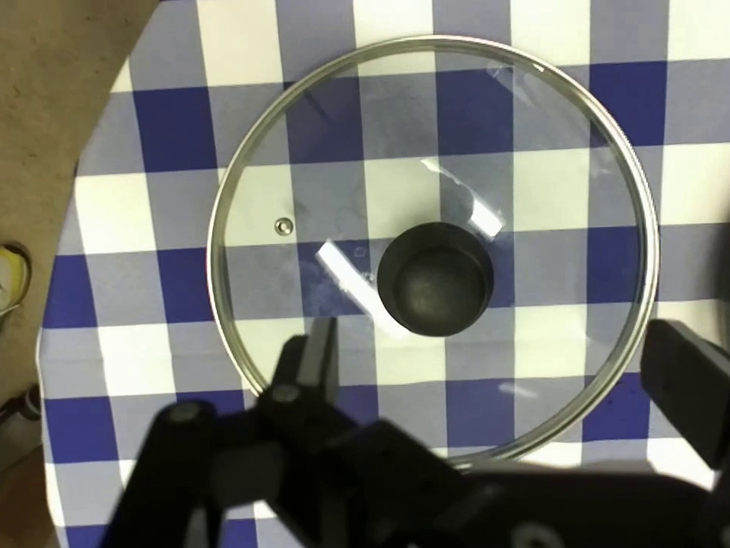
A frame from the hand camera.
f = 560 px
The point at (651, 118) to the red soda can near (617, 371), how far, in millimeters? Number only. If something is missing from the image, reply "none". none
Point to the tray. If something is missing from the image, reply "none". none
